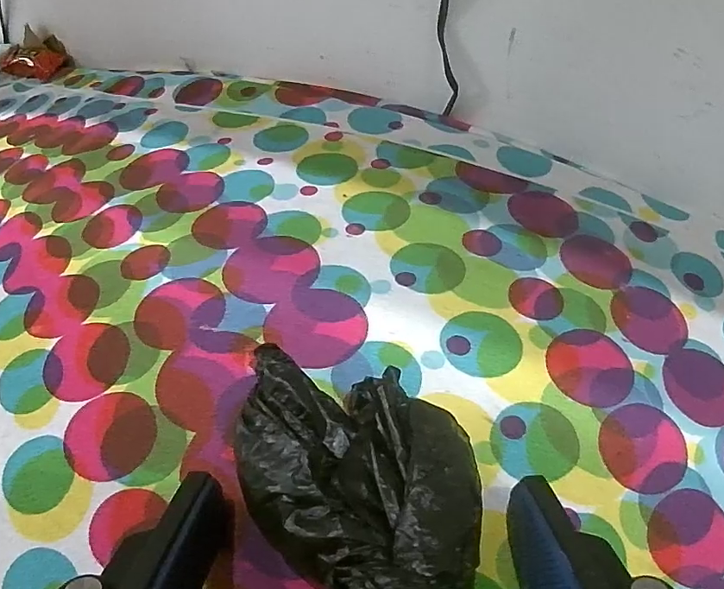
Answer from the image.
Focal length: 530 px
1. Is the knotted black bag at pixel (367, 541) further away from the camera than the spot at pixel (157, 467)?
no
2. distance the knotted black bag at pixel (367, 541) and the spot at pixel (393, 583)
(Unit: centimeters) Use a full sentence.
The direct distance between the knotted black bag at pixel (367, 541) and the spot at pixel (393, 583) works out to 1.0 cm.
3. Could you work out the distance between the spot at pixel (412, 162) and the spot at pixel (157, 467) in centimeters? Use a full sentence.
The spot at pixel (157, 467) lies at a distance from the spot at pixel (412, 162) of about 15.3 cm.
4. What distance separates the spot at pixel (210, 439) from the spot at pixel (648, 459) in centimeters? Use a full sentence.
The direct distance between the spot at pixel (210, 439) and the spot at pixel (648, 459) works out to 11.7 cm.
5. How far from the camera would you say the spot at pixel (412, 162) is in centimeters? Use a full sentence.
The distance from the camera to the spot at pixel (412, 162) is 21.5 cm.
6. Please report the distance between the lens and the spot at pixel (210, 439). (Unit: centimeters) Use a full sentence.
Measured from the camera, the spot at pixel (210, 439) is 13.0 cm away.
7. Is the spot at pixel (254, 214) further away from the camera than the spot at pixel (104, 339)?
yes
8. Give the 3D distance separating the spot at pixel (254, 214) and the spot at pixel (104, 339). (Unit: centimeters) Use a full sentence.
A straight line from the spot at pixel (254, 214) to the spot at pixel (104, 339) would be 7.1 cm long.
